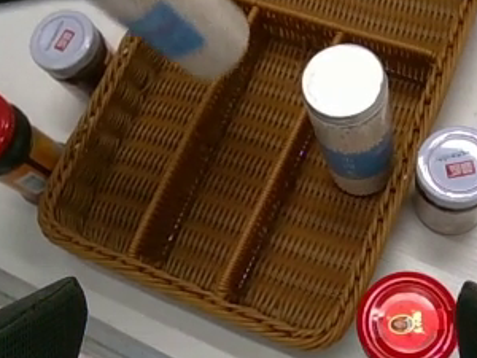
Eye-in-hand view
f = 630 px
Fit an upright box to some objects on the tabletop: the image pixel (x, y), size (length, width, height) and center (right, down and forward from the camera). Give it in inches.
silver lid jar: [345, 86]; [2.7, 2.2, 6.3]; [3.6, -1.3, 19.3] in

